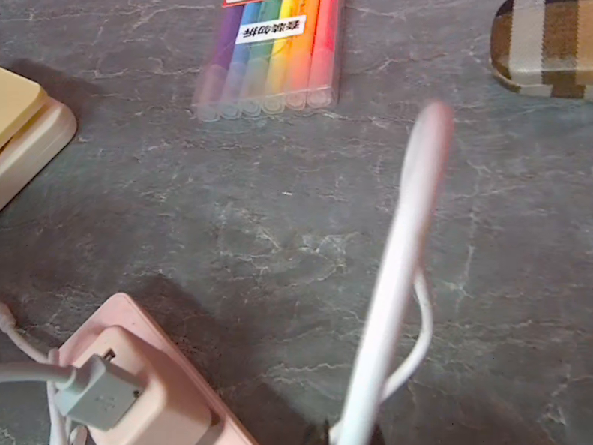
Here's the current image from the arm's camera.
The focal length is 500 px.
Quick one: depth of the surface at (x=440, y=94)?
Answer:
29.5 cm
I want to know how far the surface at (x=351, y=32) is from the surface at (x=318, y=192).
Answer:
12.8 cm
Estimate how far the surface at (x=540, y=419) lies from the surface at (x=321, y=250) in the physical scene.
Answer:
12.1 cm
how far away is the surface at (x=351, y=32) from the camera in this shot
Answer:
34.6 cm
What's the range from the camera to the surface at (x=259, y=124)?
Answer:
32.7 cm
